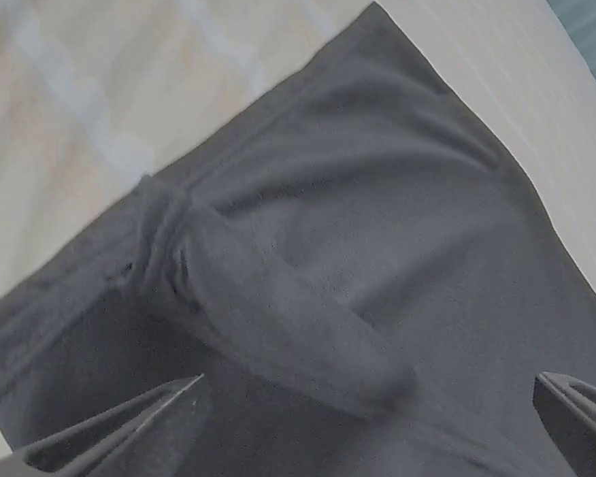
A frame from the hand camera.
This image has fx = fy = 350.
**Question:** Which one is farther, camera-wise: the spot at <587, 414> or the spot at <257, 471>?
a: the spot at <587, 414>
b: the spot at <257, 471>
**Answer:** b

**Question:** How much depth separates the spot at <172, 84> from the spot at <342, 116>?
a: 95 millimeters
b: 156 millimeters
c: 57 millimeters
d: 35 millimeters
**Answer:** d

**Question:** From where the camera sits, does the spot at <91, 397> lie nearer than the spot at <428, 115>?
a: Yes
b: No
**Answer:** a

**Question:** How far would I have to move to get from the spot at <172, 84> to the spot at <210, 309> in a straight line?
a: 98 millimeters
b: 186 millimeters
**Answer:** a

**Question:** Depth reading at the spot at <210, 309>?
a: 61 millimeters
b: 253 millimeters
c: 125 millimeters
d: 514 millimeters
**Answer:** c

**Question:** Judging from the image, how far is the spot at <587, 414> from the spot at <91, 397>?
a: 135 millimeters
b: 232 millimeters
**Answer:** a

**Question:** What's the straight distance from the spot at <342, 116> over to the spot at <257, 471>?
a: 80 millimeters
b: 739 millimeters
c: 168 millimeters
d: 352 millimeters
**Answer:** c

